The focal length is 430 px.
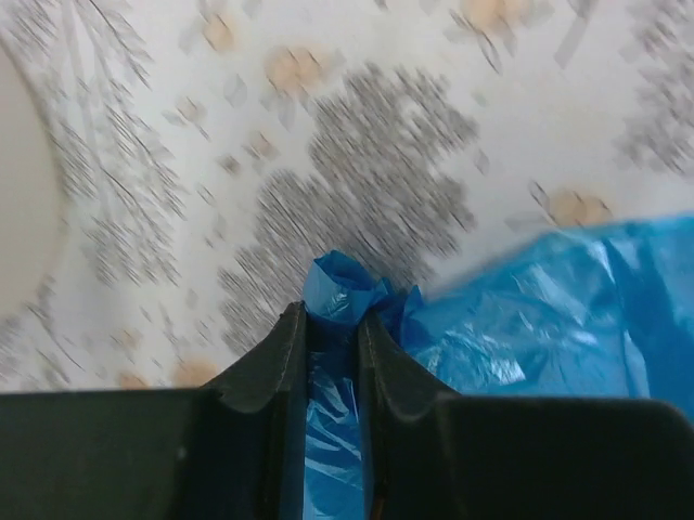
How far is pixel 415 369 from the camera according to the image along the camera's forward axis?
8.9 centimetres

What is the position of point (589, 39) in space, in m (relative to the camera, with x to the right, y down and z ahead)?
(0.065, -0.059, 0.109)

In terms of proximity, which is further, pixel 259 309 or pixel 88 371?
pixel 88 371

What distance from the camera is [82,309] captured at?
0.19 m

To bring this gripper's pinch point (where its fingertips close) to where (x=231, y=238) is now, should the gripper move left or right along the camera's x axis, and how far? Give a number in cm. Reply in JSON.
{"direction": "left", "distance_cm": 3.9}

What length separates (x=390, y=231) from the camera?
0.469ft

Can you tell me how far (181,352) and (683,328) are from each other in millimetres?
184

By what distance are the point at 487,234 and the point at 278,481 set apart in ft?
0.33

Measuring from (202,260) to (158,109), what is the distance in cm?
5.7

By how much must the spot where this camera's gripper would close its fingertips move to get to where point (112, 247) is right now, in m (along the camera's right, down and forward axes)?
(-0.093, -0.025, 0.027)

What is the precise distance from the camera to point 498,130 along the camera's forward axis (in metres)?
0.12

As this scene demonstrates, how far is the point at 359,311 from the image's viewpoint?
0.13 m

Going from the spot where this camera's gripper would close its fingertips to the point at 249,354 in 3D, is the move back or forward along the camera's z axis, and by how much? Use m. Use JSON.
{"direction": "back", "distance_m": 0.052}

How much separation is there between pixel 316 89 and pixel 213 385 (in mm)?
95

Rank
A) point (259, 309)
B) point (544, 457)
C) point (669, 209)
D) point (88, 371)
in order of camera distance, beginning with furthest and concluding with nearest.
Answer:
1. point (88, 371)
2. point (259, 309)
3. point (669, 209)
4. point (544, 457)

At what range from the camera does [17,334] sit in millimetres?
214

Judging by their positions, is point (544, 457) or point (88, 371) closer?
point (544, 457)

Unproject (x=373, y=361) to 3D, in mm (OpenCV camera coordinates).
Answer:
(8, 21, 93)

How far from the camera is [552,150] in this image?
0.12 meters

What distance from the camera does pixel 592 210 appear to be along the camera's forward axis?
0.12 metres

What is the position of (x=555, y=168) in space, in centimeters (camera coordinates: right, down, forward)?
(6.3, -2.8, 12.3)

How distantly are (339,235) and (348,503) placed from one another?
100 millimetres

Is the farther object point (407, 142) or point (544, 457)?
point (407, 142)

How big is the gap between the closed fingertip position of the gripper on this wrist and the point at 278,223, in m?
0.04

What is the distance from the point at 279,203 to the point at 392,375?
84 mm

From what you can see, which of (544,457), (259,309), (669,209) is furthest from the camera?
(259,309)

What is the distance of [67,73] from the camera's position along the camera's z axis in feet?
0.50
